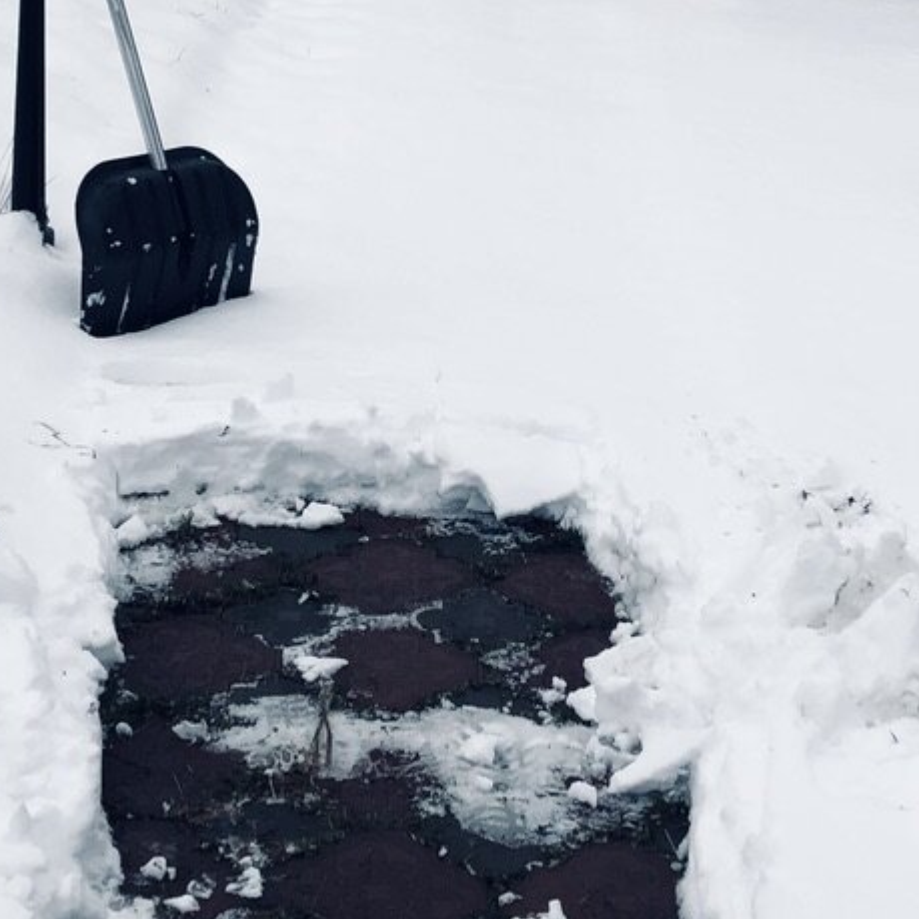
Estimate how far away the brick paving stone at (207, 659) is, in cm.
387.7
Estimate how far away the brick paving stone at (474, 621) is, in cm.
402.3
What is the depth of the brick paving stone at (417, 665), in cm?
384.4
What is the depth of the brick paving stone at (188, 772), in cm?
346.9
